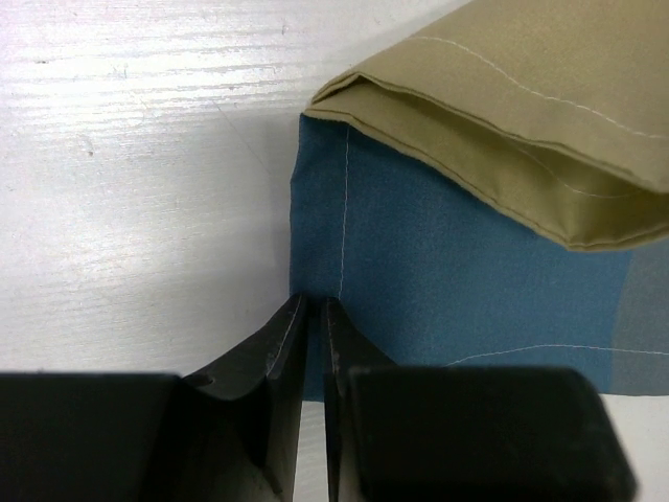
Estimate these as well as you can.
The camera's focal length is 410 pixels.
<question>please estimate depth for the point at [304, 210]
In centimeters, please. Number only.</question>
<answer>13.9</answer>
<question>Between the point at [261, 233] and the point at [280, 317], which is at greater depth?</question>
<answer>point at [261, 233]</answer>
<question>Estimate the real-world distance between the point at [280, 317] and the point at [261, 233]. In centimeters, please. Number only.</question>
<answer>3.4</answer>
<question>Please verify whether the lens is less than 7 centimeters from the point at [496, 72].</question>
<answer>no</answer>
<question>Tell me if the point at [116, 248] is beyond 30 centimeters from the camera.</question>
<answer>no</answer>
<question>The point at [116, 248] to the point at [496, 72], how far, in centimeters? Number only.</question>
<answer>13.1</answer>
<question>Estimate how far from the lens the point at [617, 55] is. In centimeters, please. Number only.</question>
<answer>13.5</answer>
